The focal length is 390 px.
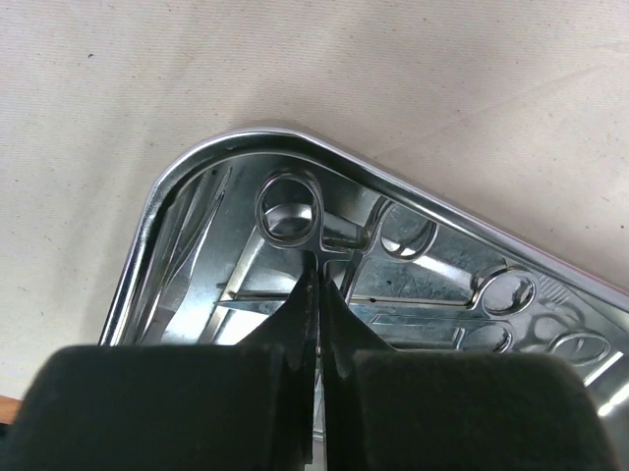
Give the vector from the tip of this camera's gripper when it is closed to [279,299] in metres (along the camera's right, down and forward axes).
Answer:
(-0.016, 0.006, 0.007)

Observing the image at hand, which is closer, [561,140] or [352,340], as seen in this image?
[352,340]

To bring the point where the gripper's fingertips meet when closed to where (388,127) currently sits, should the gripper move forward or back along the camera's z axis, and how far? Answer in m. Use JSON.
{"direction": "back", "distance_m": 0.023}

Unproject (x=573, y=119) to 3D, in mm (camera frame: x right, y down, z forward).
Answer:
(88, -42, 131)

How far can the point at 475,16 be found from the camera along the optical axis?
112 mm

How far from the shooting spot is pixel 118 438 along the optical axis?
0.098ft

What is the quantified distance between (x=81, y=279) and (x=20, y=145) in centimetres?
5.1

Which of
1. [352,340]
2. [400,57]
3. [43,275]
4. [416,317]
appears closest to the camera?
[352,340]

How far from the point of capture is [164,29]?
10.7 cm

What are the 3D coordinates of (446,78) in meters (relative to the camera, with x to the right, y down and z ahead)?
(0.040, -0.051, 0.120)

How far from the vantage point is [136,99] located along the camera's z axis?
11.5 centimetres

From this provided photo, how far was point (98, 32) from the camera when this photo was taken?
0.348ft

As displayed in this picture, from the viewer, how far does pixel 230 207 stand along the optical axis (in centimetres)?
13.4

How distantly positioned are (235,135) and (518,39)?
9.3cm

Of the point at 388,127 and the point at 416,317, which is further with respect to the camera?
the point at 416,317

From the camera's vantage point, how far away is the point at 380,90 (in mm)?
120

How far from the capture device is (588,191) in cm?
14.6

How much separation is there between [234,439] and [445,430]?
17 mm

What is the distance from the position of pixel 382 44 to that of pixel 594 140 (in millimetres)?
86

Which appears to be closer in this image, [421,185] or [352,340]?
[352,340]

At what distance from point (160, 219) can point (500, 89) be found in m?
0.11

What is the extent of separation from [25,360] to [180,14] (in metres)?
0.15

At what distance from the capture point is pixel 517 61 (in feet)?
0.39

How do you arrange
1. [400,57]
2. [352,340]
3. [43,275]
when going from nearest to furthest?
[352,340] → [400,57] → [43,275]

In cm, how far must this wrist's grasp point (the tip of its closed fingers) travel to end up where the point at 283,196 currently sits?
3.9

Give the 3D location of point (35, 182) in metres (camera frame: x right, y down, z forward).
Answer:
(-0.094, -0.019, 0.125)

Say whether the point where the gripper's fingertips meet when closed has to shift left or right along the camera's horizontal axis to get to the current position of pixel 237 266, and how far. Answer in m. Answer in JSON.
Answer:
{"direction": "left", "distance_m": 0.031}
